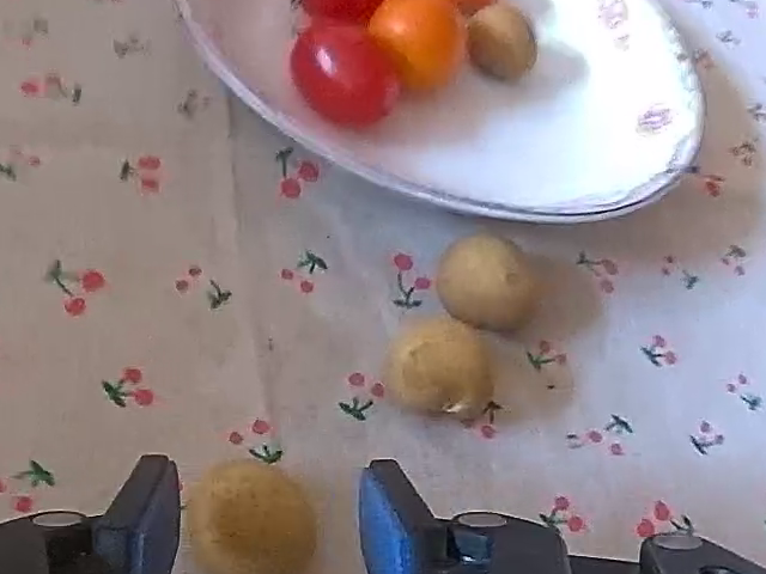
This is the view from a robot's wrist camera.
[INFO] the small brown fruit at <441, 364> real width: 2.7 centimetres
[INFO] camera proximity the round tan-brown fruit at <248, 514> vs the white plate: the round tan-brown fruit
[INFO] measured depth of the small brown fruit at <441, 364>: 21.8 centimetres
[INFO] distance between the white plate at <600, 126> and the round tan-brown fruit at <248, 514>: 19.0 centimetres
